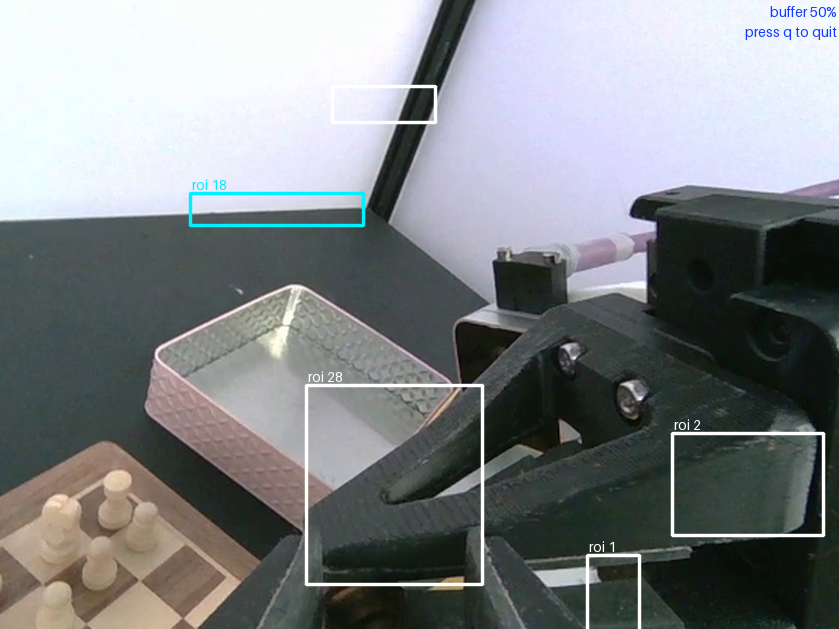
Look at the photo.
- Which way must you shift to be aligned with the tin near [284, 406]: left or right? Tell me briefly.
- left
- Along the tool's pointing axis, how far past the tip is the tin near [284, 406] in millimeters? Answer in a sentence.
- I'd say 331 mm.
